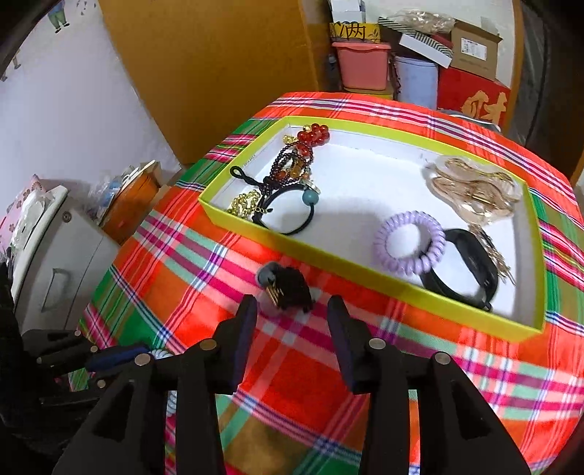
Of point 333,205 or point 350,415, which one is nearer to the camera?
point 350,415

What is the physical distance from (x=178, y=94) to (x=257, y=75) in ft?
1.22

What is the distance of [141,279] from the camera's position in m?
0.18

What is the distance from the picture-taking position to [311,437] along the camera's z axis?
0.10 metres

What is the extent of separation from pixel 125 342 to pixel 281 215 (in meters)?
0.18

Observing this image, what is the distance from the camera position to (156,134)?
0.88 metres

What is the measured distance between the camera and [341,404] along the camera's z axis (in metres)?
0.10

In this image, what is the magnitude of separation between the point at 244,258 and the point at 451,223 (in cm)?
17.1

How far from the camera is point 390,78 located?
66.6cm

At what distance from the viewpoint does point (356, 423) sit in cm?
9.5

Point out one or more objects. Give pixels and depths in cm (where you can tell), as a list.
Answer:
- small black hair clip (288, 285): 13.8 cm
- black band (471, 263)
- yellow tray (401, 290): 11.5 cm
- teal bead (310, 197): 17.6 cm
- lilac coil tie (408, 246)

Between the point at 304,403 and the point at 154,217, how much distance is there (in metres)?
0.24

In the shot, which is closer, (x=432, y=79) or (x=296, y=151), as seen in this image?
(x=296, y=151)

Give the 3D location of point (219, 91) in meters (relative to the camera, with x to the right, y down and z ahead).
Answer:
(-0.256, -0.554, 0.642)

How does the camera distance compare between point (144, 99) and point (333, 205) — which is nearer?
point (333, 205)

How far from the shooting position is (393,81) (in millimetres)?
682

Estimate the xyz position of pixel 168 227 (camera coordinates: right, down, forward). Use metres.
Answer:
(-0.128, -0.018, 0.211)

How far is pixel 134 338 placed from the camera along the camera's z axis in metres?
0.15
